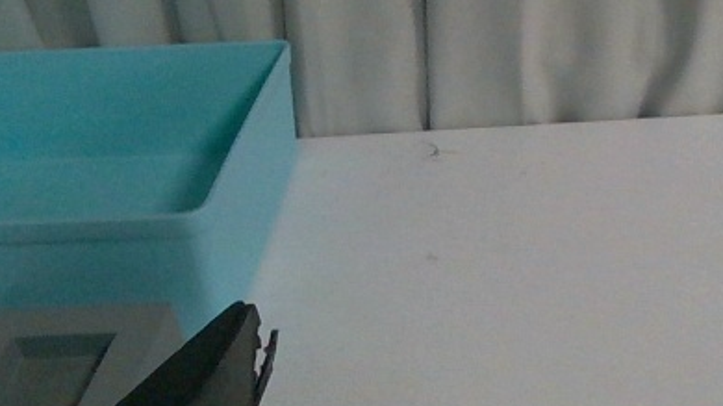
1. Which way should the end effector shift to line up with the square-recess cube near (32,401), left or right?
Confirmed: left.
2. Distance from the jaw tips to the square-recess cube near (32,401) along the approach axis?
15.5 cm more.
